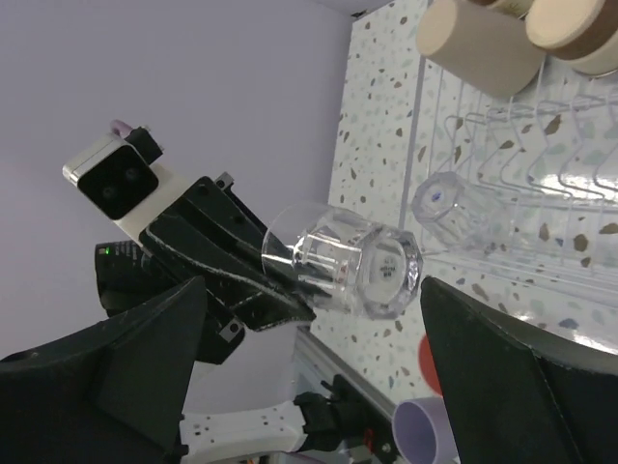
[request] Can you tell me which is farther away, the point at (300,122) or the tan brown-rimmed cup at (579,29)?
[reply] The point at (300,122)
[request] The beige cup at (478,43) — depth in cm?
[reply] 39 cm
[request] Checking: how far is the point at (363,261) from my camera right now in cm?
[reply] 17 cm
